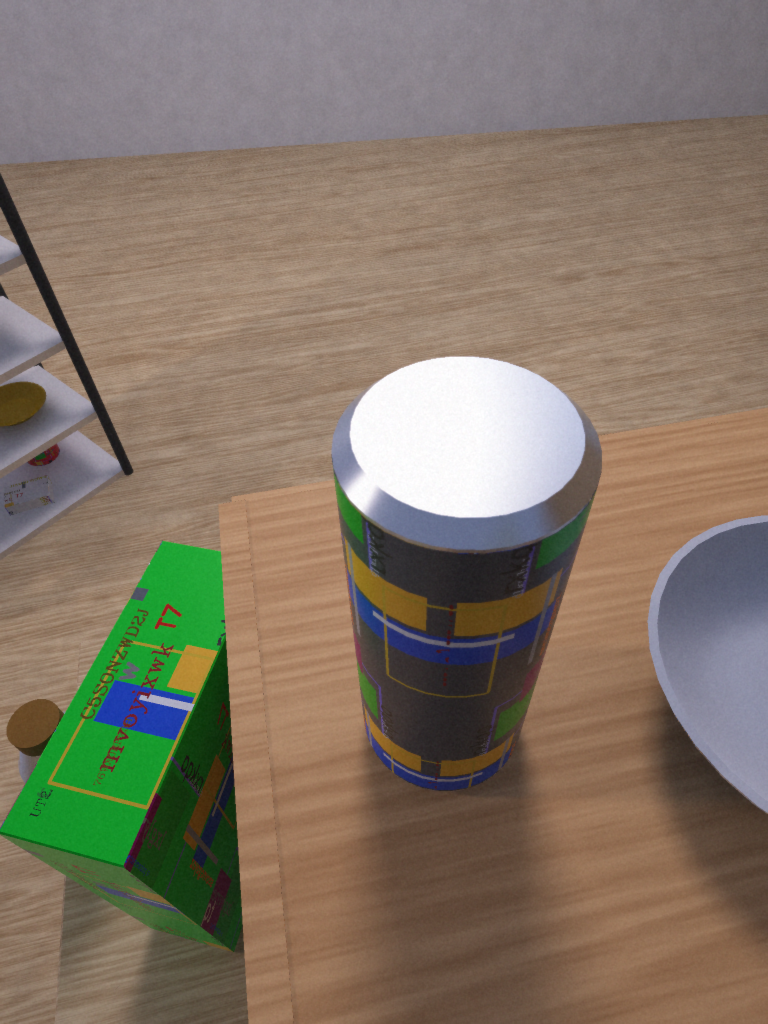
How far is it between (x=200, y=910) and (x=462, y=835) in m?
0.231

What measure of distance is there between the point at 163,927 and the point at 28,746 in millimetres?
146

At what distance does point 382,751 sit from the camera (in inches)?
8.32

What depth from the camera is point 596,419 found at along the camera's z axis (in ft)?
5.433

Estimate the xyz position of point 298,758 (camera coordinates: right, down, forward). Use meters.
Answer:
(-0.028, 0.082, 0.226)

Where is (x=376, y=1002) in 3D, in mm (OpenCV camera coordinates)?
(-2, 132, 183)

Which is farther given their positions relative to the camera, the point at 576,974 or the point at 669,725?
the point at 669,725

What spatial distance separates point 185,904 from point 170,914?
0.026 meters

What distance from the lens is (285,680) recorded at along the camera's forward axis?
9.62 inches

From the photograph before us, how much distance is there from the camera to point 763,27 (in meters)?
2.580

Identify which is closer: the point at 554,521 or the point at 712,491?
the point at 554,521

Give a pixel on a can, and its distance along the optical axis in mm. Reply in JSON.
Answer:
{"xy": [457, 555], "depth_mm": 119}

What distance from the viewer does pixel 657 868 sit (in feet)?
0.662

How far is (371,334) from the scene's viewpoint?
1.907 m

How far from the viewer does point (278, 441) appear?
5.372 feet

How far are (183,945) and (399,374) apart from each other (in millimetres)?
455

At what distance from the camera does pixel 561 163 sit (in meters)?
2.577

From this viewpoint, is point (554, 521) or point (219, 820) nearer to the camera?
point (554, 521)
